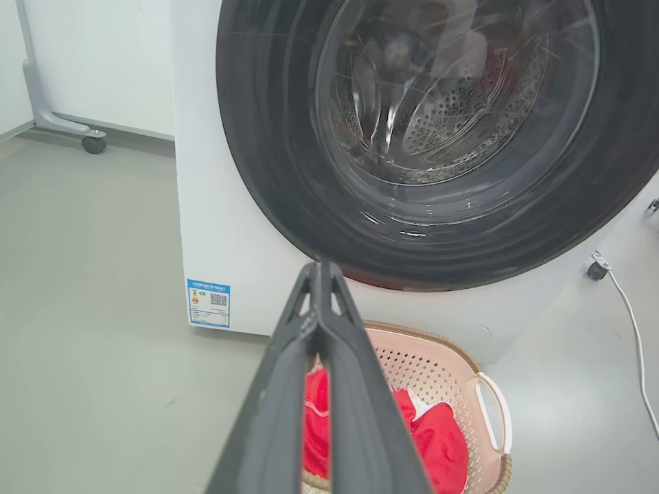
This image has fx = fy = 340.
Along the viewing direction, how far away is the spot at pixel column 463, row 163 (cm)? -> 45.7 cm
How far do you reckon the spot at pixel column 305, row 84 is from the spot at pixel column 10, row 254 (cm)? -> 69.6 cm
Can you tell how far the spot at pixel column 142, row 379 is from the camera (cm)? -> 51.2 cm
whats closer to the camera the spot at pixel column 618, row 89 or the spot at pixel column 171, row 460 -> the spot at pixel column 618, row 89
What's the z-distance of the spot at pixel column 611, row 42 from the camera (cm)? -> 32.9 cm
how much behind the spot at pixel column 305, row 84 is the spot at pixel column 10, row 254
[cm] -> 26.1 cm
